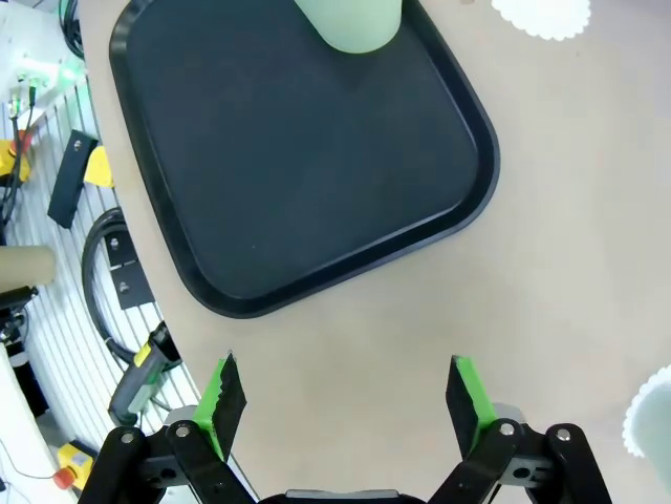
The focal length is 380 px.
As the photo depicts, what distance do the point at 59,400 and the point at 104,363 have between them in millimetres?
196

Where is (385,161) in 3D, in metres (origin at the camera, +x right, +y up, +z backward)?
(0.033, 0.074, -0.262)

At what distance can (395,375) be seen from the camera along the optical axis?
284 millimetres

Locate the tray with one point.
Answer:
[305,158]

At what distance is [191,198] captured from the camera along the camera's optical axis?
11.55 inches

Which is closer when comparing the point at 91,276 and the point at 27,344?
the point at 91,276

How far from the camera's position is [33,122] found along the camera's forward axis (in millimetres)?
480

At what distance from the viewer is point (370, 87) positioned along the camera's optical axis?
257 millimetres

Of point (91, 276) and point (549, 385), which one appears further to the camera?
point (91, 276)

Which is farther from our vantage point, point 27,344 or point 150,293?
point 27,344

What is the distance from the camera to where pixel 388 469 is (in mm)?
296

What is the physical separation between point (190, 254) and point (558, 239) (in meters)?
0.288

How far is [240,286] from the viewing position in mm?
293

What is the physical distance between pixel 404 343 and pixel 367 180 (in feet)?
0.405

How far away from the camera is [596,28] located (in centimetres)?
21.6

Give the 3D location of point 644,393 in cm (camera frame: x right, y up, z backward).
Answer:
(26.9, -11.3, -24.5)

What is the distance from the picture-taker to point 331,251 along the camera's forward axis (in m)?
0.277

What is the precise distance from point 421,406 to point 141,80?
1.237 ft
